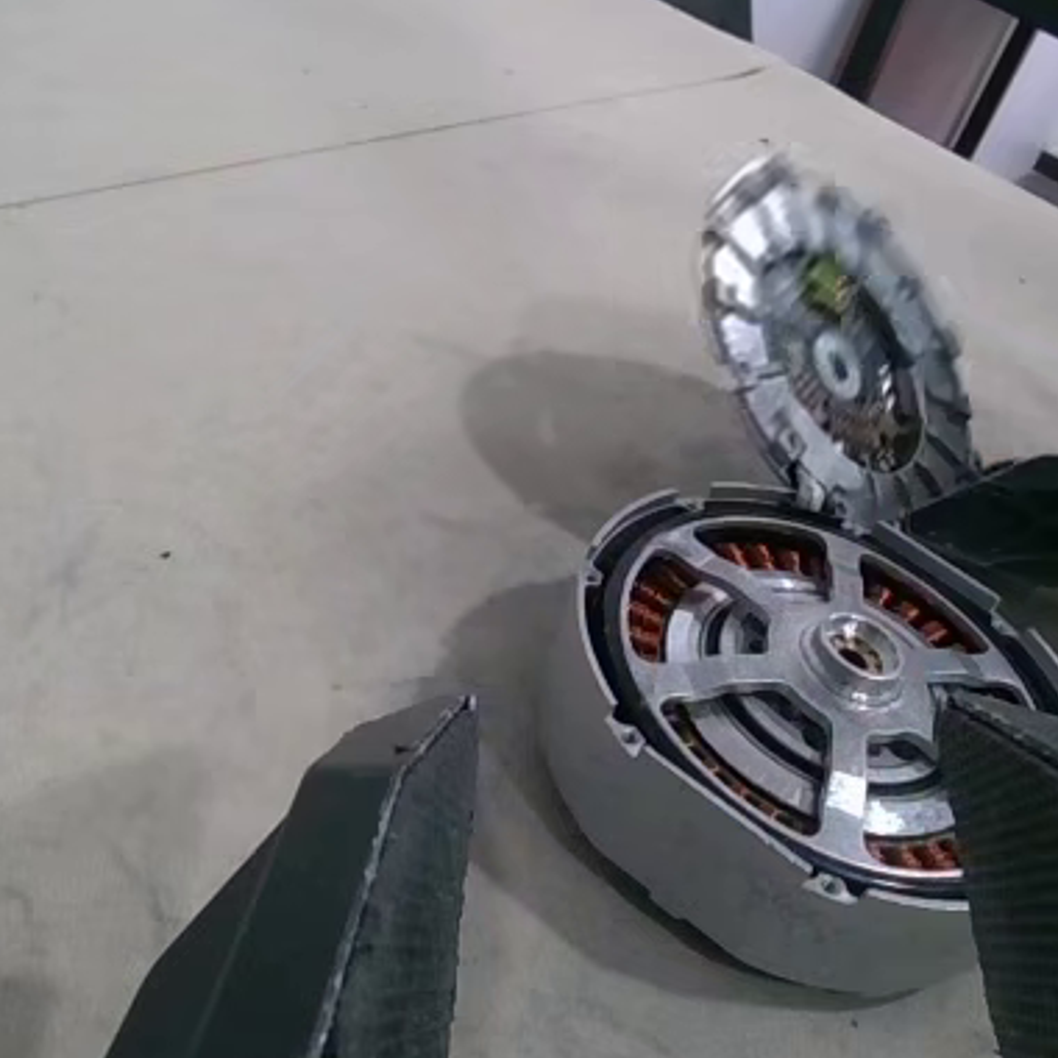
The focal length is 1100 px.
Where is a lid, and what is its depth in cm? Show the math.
Location: (839, 352)
Endpoints: (735, 177), (921, 503)
Size in the image = sqrt((921 - 735)**2 + (503 - 177)**2) = 375 px
True size ~ 7.0 cm
Depth = focal length * true size / size in the image = 1100 * 7.0 / 375 = 20.5 cm
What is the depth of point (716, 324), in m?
0.195
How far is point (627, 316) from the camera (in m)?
0.265
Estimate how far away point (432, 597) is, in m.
0.174
